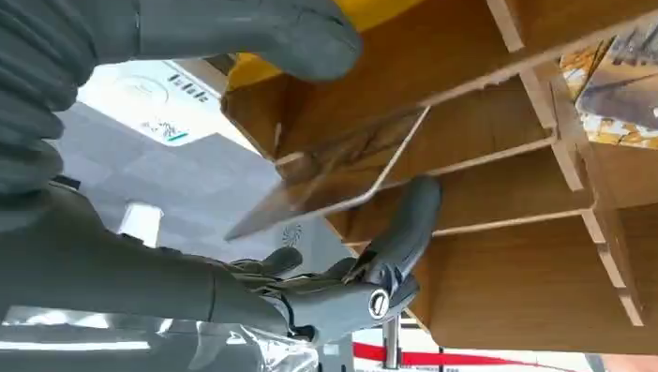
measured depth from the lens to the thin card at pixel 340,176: 11.3 cm.
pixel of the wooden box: 518,264
